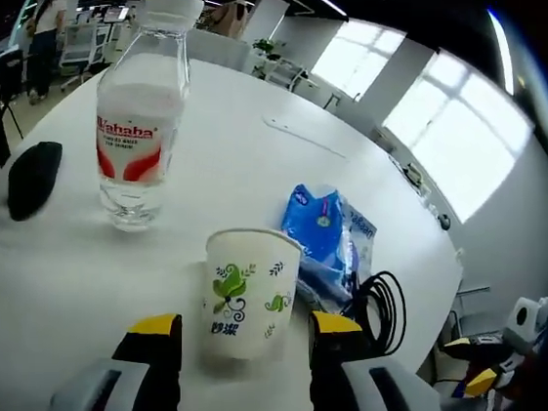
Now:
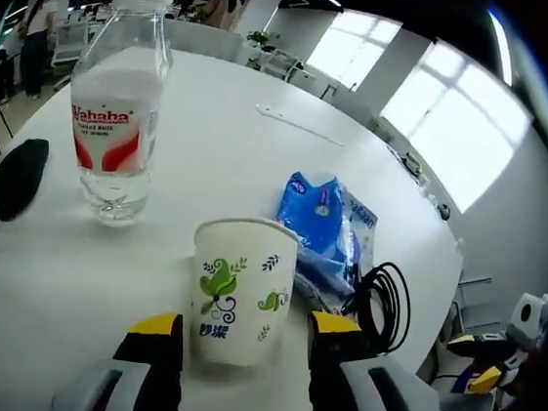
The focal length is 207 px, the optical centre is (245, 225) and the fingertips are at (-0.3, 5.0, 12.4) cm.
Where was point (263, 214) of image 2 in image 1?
[268, 224]
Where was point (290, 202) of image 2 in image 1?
[293, 213]
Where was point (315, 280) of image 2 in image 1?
[315, 286]
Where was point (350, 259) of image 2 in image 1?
[348, 267]
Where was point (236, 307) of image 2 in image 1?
[246, 307]
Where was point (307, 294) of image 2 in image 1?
[308, 299]
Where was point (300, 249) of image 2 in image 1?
[302, 257]
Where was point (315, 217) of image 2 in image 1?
[316, 227]
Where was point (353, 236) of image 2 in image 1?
[352, 246]
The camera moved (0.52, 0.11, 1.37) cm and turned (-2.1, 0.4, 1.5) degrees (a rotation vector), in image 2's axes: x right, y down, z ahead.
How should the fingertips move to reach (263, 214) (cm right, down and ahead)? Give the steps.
Match in image 1: (268, 224)
Lens distortion: small
Without the rotation = (268, 224) rotated by (2.1, -0.4, -1.5) degrees = (266, 216)
Disparity in x = 266 − 263 = 3 px, too small to triangulate
Estimated depth ≈ 22.2 cm
Right of the camera = (x − centre x) × depth / focal length = (263 − 245) × 22.2 / 207 = 1.9 cm
Down from the camera = (y − centre y) × depth / focal length = (214 − 225) × 22.2 / 207 = -1.2 cm
Offset = (right, down, depth) − fingertips = (1.9, -1.2, 22.2) − (-0.3, 5.0, 12.4) = (2.2, -6.2, 9.8) cm
If I closed now, would that point be between the fingertips? no
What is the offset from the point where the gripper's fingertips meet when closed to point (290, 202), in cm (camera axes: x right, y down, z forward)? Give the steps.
Match in image 1: (293, 213)
Lens distortion: small
Without the rotation = (293, 213) rotated by (2.1, -0.4, -1.5) degrees = (291, 204)
Disparity in y = 204 − 202 = 2 px, too small to triangulate
Estimated depth ≈ 22.1 cm
Right of the camera = (x − centre x) × depth / focal length = (290 − 245) × 22.1 / 207 = 4.8 cm
Down from the camera = (y − centre y) × depth / focal length = (202 − 225) × 22.1 / 207 = -2.5 cm
Offset = (right, down, depth) − fingertips = (4.8, -2.5, 22.1) − (-0.3, 5.0, 12.4) = (5.1, -7.5, 9.7) cm
If I closed now, would that point be between the fingertips? no
